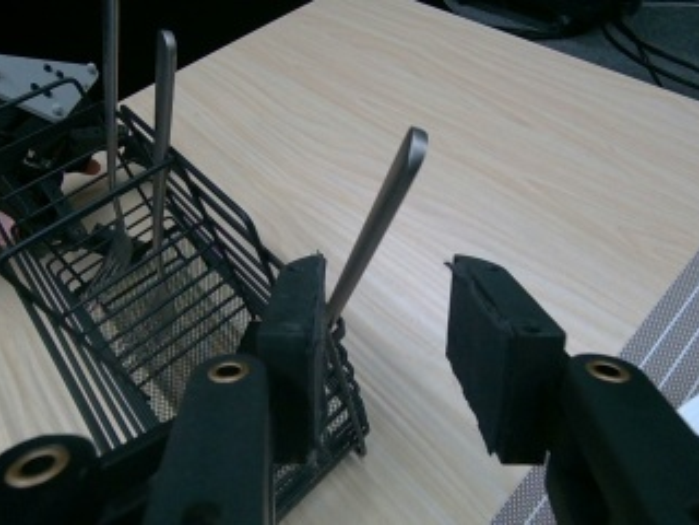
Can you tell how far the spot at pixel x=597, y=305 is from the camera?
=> Roughly 29.2 centimeters
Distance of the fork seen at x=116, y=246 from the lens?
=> Roughly 31.2 centimeters
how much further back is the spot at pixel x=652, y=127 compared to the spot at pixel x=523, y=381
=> Roughly 30.9 centimeters
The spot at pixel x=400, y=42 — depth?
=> Roughly 50.5 centimeters
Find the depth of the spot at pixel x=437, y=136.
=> Roughly 40.5 centimeters
